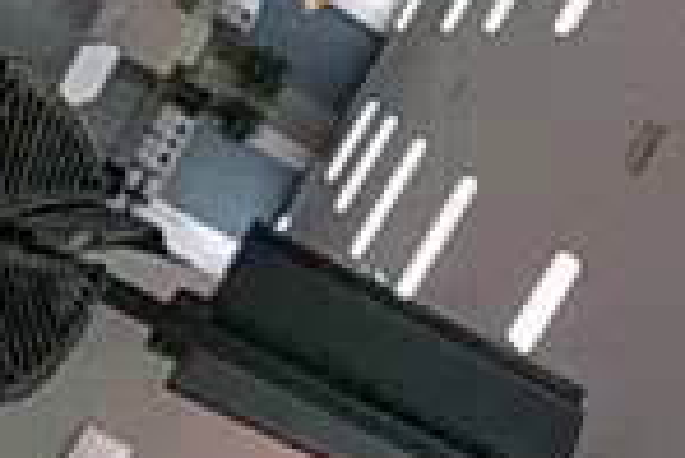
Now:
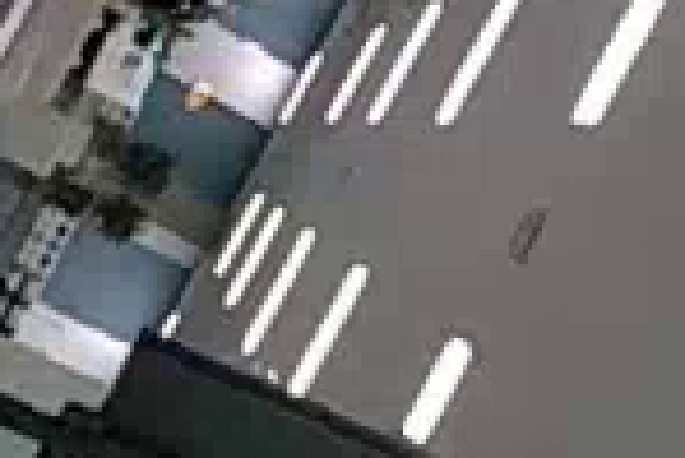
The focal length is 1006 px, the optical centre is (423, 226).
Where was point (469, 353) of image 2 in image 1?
[578, 268]
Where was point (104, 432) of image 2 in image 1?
[212, 320]
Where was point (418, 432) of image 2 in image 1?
[523, 341]
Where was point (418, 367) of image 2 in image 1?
[525, 279]
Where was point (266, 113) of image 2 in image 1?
[382, 19]
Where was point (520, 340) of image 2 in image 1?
[632, 258]
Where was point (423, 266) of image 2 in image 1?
[534, 178]
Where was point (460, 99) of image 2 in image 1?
[580, 9]
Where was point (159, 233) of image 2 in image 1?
[274, 136]
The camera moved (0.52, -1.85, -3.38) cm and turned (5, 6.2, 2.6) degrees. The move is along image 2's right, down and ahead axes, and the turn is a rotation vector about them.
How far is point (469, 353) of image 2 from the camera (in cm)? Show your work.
Match in image 1: (578, 268)
Lens distortion: small
With the camera's turn undone = (578, 268) rotated by (-5, -6.2, -2.6) degrees = (472, 351)
Disparity in x = 472 − 469 = 3 px, too small to triangulate
Depth ≈ 448.7 cm
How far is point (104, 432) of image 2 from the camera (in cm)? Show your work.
Match in image 1: (212, 320)
Lens distortion: small
With the camera's turn undone = (212, 320) rotated by (-5, -6.2, -2.6) degrees = (98, 426)
Disparity in x = 98 − 104 = -6 px, too small to triangulate
Depth ≈ 161.9 cm
